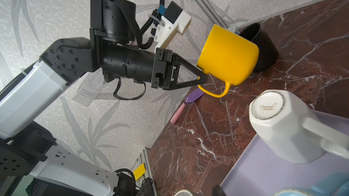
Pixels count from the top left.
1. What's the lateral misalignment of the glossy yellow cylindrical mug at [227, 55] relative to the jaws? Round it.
Right 9 centimetres
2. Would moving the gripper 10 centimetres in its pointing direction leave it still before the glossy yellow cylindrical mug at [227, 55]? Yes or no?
Yes
